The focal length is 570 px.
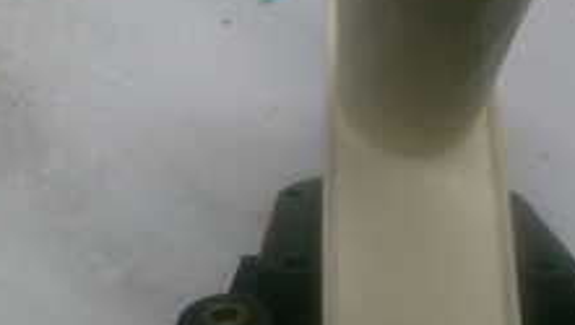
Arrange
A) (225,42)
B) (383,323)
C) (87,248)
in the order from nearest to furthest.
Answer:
(383,323) < (87,248) < (225,42)

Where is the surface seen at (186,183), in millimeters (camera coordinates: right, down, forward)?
(-34, 7, 199)

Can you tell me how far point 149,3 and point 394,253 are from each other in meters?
0.198

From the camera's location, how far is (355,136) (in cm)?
9.0

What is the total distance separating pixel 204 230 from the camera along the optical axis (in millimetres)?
189

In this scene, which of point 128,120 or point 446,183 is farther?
point 128,120

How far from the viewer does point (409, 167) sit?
3.40 inches

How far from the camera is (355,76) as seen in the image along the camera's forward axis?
0.086 meters

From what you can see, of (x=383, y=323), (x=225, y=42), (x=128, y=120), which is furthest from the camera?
(x=225, y=42)

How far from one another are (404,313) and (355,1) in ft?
0.140

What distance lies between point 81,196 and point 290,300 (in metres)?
0.136

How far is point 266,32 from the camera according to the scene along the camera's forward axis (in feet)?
0.777

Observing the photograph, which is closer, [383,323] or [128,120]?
[383,323]

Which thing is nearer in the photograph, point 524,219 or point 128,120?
point 524,219

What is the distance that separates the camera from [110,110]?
21.7cm

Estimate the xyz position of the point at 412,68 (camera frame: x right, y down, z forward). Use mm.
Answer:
(17, -13, 78)

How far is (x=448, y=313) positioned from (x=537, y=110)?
0.162m

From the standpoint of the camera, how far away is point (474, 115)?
3.44 inches

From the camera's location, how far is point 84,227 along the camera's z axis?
19.1cm

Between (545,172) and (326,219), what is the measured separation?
0.143 m

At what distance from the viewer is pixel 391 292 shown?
7.7 cm

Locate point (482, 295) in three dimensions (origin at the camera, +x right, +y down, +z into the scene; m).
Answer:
(0.027, 0.018, 0.075)

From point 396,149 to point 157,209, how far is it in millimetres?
123
